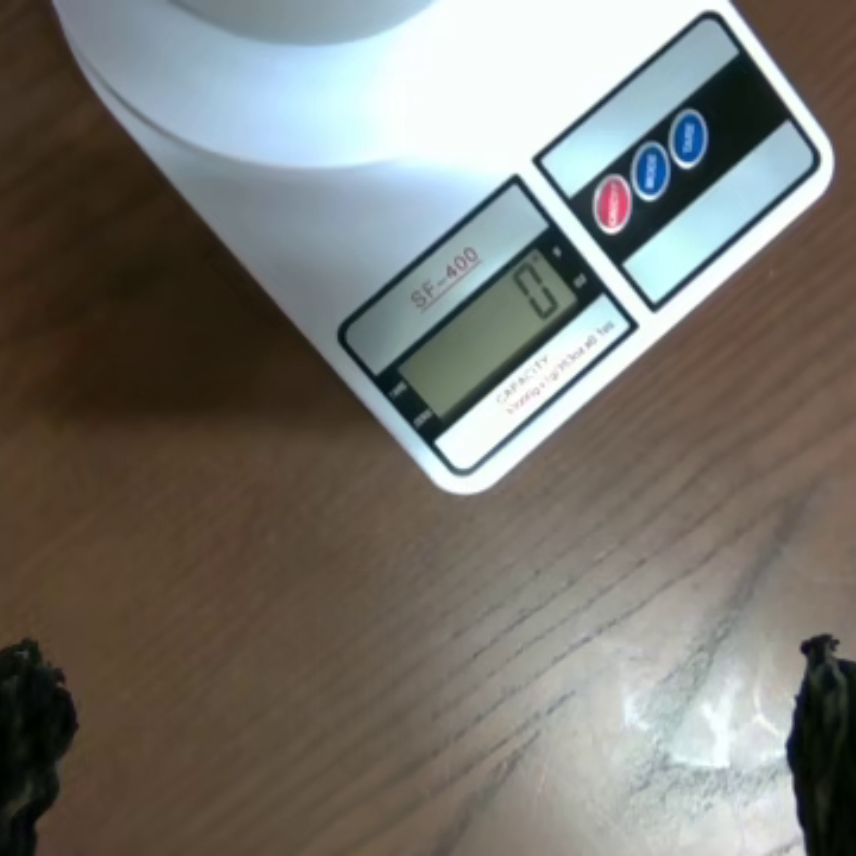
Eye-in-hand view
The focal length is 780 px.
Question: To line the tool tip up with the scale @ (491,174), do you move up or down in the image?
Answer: up

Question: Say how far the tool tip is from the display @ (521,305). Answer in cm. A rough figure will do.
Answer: around 14 cm

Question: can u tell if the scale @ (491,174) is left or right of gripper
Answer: right

